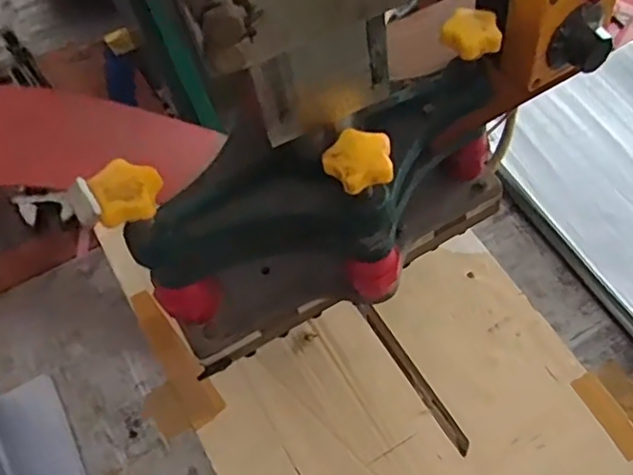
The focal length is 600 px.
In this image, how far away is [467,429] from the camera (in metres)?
0.464

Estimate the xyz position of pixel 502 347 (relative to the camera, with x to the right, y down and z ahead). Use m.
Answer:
(0.164, 0.097, 0.503)

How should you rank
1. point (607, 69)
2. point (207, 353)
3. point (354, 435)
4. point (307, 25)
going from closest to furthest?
1. point (307, 25)
2. point (207, 353)
3. point (354, 435)
4. point (607, 69)

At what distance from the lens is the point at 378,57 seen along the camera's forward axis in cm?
31.5

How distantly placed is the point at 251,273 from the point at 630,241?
342 millimetres

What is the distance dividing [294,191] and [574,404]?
29.7 centimetres

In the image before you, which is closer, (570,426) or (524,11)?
(524,11)

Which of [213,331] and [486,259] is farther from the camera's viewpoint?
[486,259]

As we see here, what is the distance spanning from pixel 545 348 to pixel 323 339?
19.8 centimetres

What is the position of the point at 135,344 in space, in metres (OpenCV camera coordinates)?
(-0.156, 0.097, 0.562)

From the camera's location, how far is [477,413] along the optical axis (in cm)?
47.3

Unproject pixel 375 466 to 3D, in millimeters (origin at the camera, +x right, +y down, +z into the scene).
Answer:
(47, 185, 465)

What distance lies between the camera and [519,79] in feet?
1.312

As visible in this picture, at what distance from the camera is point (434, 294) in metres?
0.541

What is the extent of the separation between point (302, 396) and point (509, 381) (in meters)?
0.179

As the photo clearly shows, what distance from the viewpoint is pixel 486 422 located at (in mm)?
468

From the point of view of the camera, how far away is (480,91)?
406mm

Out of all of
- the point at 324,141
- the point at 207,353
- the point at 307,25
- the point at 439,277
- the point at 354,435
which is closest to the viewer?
the point at 307,25

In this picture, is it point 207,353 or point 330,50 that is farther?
point 207,353

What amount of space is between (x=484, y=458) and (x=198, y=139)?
0.346 metres

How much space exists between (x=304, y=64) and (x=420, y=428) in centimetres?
30.7

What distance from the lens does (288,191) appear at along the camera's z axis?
373mm

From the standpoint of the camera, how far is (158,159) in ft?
1.700
